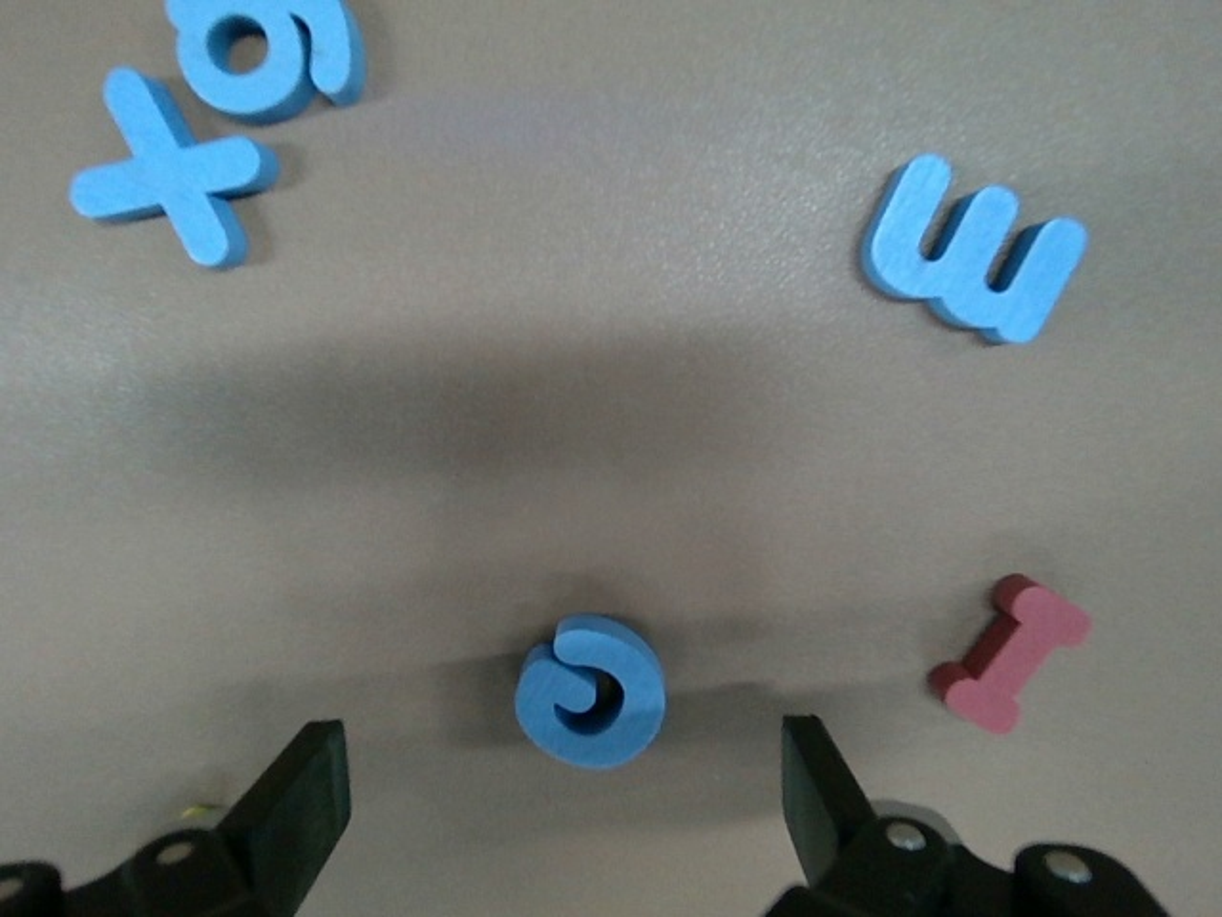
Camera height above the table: 15 cm
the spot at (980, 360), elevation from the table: 0 cm
